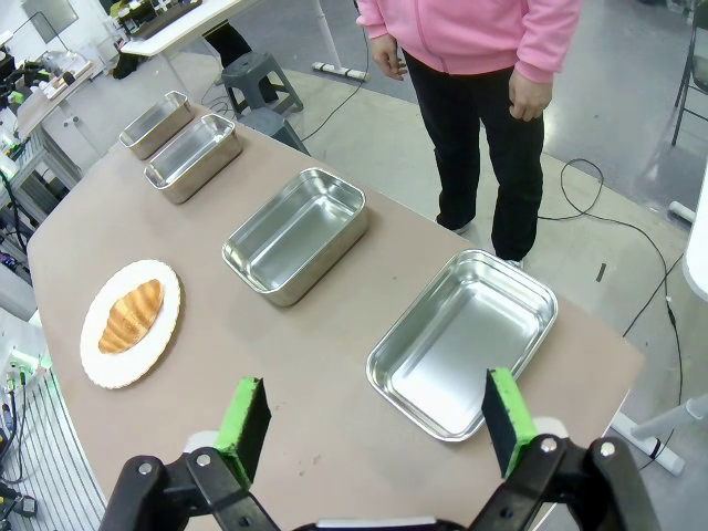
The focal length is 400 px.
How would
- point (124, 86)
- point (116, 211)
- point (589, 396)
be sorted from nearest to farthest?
point (589, 396) < point (116, 211) < point (124, 86)

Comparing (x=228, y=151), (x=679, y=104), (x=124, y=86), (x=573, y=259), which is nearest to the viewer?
(x=228, y=151)

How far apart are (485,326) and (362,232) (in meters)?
0.200

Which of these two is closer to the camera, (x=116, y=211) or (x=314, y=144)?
(x=116, y=211)

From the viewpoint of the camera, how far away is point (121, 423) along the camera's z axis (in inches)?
18.79

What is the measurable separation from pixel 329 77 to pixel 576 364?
2529 mm

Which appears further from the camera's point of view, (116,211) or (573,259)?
(573,259)

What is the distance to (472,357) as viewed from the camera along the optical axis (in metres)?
0.411

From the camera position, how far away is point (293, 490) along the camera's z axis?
38.3 centimetres

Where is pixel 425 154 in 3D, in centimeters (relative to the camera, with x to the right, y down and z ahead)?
(34.2, -58.0, 185.7)

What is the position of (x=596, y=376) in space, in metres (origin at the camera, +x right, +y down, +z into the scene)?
(0.256, 0.109, 0.359)

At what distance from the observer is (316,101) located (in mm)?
2321

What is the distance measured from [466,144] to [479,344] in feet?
2.889

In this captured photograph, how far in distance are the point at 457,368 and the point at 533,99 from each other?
0.539m

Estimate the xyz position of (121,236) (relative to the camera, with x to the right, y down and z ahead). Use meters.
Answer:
(-0.461, -0.075, 0.694)

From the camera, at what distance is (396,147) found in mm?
1933

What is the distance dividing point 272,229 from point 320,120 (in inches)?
72.95

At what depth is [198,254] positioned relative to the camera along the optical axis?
60.0 cm

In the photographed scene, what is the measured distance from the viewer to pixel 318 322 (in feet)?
1.587

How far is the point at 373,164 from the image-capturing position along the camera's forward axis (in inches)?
75.25

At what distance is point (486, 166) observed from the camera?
171.0 cm

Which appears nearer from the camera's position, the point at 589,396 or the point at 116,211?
the point at 589,396

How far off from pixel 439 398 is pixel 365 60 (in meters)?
2.562
